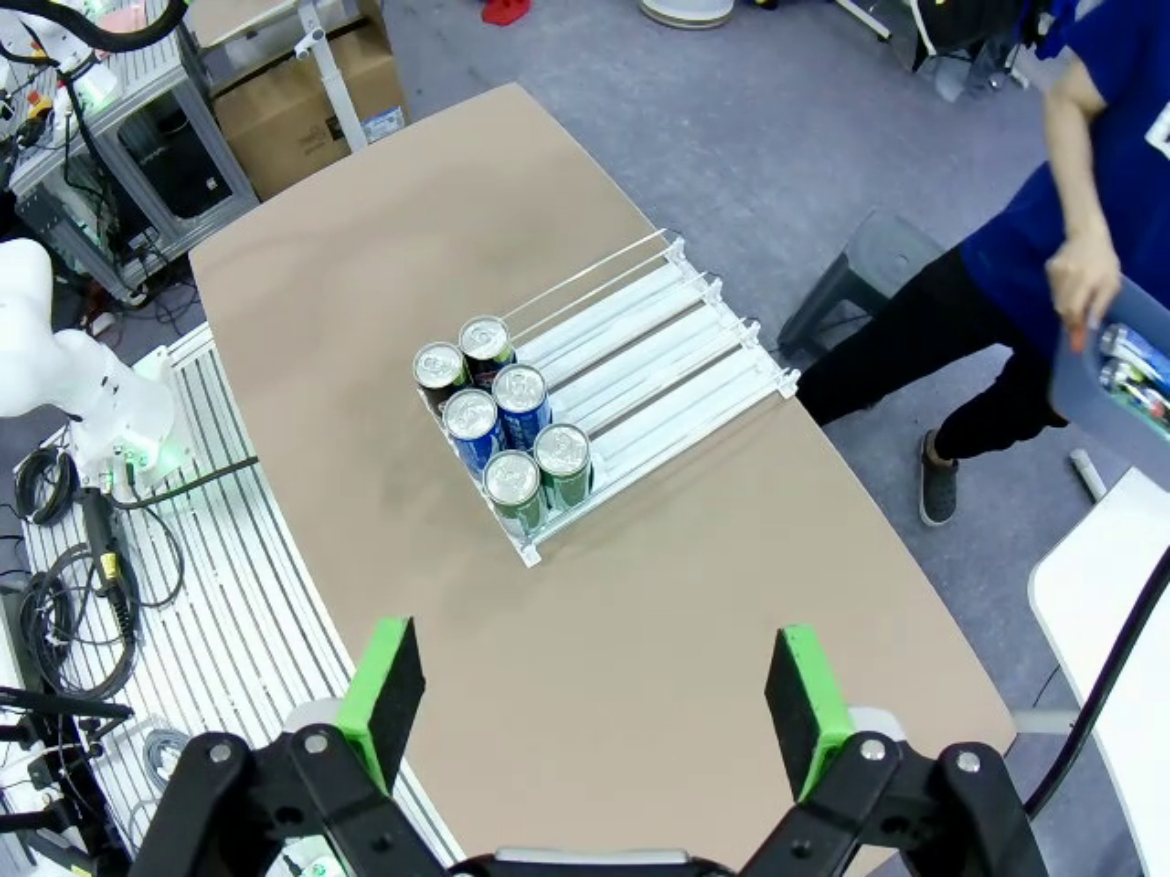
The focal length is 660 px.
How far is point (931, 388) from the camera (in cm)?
176.3
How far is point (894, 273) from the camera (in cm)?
137.4
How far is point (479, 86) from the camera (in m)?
2.117
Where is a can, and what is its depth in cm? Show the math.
Location: (468, 415)
Endpoints: (454, 441), (498, 419)
Apparent span = sqrt((498 - 454)**2 + (441 - 419)**2) = 49 px
Physical span ~ 4.6 cm
Depth = focal length * physical span / apparent span = 660 * 4.6 / 49 = 62.0 cm
